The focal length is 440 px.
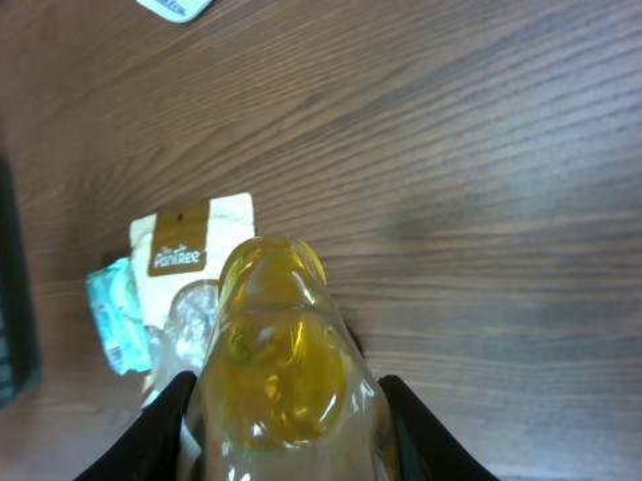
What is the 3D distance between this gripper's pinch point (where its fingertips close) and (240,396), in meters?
0.02

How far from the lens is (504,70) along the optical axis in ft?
0.89

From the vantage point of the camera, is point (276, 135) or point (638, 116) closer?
point (638, 116)

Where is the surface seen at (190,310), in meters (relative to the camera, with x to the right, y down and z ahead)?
(-0.117, 0.063, 0.385)

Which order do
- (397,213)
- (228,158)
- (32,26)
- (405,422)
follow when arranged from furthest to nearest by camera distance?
(32,26) → (228,158) → (397,213) → (405,422)

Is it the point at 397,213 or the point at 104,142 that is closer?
the point at 397,213

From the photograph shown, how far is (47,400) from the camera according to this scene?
1.970 feet

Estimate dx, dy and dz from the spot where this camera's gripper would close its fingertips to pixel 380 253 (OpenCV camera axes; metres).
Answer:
(0.048, -0.025, 0.231)

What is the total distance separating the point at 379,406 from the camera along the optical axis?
0.293 ft

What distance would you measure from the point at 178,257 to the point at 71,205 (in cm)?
22.5

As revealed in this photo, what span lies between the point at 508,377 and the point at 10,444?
0.78m

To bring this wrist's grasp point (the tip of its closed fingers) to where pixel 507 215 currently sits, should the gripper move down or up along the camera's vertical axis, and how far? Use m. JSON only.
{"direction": "up", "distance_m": 0.050}

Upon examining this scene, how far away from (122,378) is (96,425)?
0.324 feet

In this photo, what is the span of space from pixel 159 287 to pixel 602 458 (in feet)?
1.17

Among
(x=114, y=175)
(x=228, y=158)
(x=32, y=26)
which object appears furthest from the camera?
(x=32, y=26)

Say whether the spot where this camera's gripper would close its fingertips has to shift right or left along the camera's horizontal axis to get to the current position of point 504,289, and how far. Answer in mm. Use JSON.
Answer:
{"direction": "right", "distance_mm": 123}

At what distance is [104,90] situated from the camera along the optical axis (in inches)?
18.37

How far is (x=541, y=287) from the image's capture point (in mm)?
275

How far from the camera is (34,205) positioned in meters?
0.56

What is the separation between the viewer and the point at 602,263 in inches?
10.15

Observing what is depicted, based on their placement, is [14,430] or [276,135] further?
[14,430]

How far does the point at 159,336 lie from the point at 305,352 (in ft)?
1.15

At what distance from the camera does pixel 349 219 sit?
0.34m

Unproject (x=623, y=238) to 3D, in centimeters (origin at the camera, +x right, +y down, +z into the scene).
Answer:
(17.2, -0.1, 25.1)

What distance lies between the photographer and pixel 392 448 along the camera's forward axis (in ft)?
0.26

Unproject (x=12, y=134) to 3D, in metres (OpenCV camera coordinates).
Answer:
(-0.425, -0.147, 0.575)

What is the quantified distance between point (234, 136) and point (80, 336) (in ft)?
1.15
